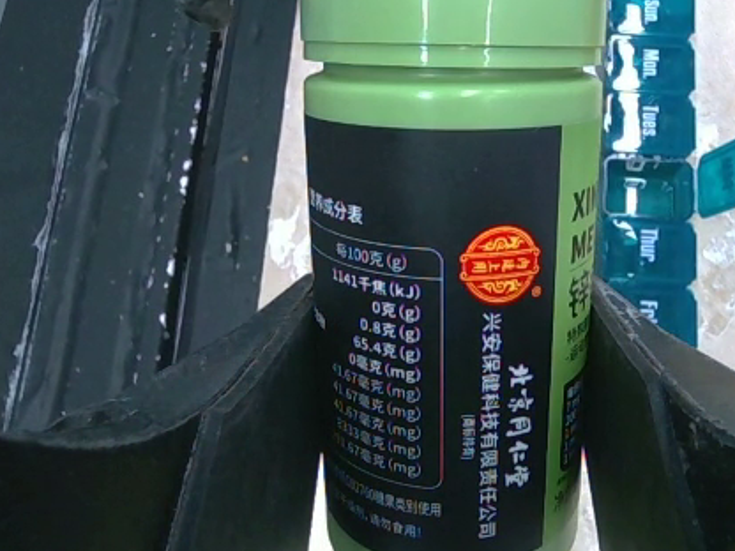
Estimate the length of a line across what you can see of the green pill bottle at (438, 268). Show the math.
Real span ≈ 4.5 cm
Edge pixels: (313, 268), (591, 268)
Span in the image = 591 - 313 = 278 px
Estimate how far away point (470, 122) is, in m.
0.096
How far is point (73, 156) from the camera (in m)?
0.331
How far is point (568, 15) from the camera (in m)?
0.098
